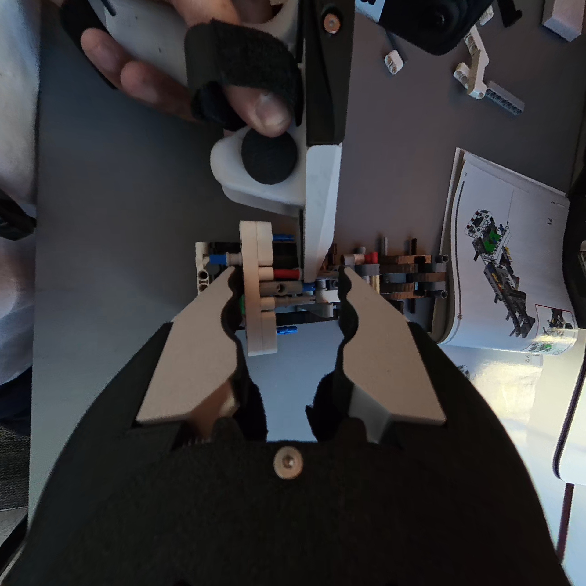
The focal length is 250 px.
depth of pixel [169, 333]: 3 inches
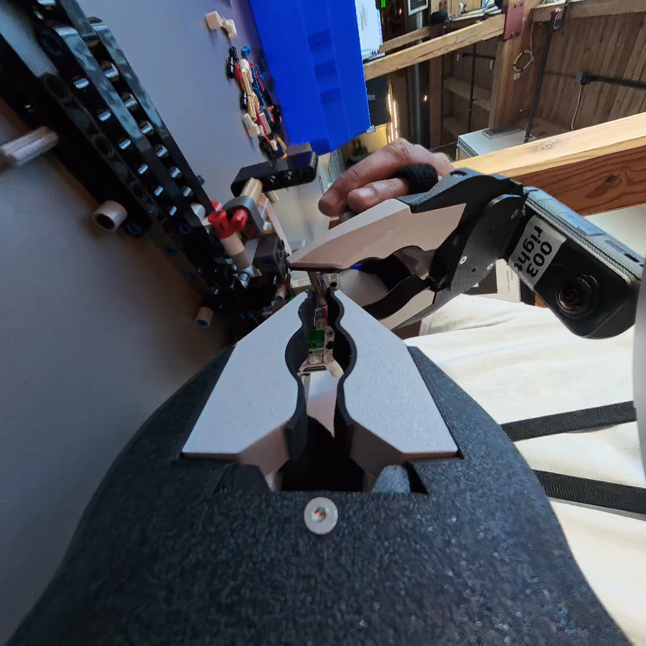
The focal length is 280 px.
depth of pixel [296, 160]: 5 inches
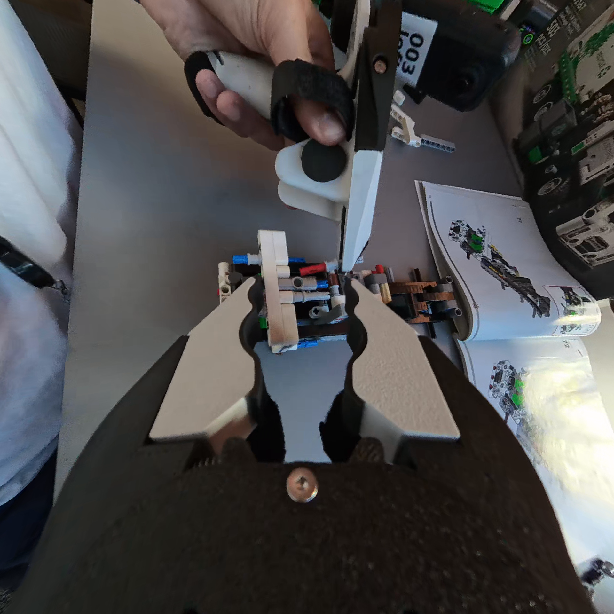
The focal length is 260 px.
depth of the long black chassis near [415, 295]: 9 inches
